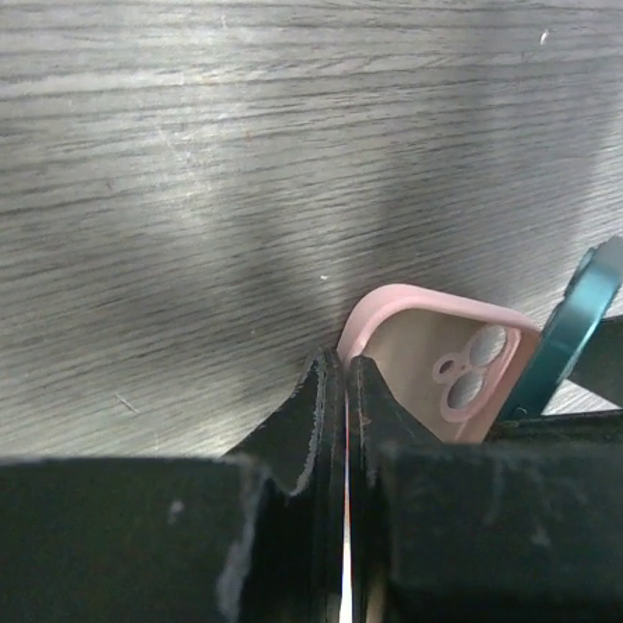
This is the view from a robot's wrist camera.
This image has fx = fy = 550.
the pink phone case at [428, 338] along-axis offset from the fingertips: 0.019 m
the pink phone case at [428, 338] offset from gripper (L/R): right by 0.026 m
